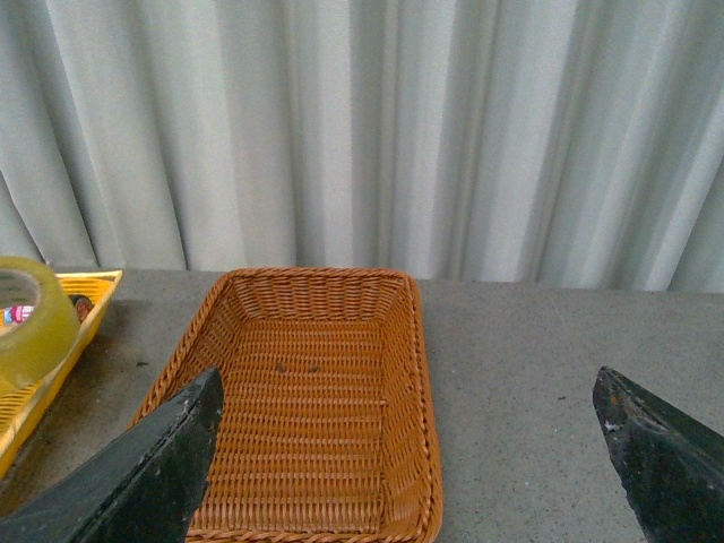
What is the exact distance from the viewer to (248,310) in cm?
57.4

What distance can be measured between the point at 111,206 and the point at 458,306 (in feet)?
1.686

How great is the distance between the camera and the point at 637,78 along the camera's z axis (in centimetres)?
53.6

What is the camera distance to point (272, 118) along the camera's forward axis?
583mm

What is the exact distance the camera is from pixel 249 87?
0.554 meters

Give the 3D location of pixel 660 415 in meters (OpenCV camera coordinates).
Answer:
(0.053, 0.025, 0.080)

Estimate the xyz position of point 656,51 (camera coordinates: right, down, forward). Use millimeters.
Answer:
(339, -260, 514)

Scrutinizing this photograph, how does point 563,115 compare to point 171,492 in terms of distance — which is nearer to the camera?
point 171,492

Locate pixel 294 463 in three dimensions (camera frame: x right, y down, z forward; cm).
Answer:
(-5.9, 16.2, 39.0)

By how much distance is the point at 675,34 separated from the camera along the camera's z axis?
50.8 cm

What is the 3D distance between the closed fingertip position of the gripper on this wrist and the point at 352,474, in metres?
0.318

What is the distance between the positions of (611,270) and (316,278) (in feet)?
1.482

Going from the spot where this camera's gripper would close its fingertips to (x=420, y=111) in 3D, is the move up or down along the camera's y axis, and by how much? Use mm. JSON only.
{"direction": "up", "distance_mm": 239}

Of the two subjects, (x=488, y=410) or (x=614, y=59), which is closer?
(x=488, y=410)

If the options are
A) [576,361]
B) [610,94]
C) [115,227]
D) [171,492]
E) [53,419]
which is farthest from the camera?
[115,227]

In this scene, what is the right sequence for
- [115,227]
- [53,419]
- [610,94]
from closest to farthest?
[53,419]
[610,94]
[115,227]

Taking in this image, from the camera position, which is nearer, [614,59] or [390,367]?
[390,367]

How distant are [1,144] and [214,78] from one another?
30.5cm

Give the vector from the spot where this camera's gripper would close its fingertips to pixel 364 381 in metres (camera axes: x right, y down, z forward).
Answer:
(-0.006, 0.088, 0.377)

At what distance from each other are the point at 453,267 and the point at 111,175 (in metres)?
0.514

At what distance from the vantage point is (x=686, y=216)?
0.608 metres

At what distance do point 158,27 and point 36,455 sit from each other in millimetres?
496

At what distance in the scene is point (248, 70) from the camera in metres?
0.544

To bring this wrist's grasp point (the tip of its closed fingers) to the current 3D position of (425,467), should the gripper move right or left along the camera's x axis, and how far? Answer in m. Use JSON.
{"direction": "right", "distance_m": 0.039}

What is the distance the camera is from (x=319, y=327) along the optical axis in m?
0.561

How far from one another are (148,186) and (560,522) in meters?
0.624

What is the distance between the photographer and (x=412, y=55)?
56.5 cm
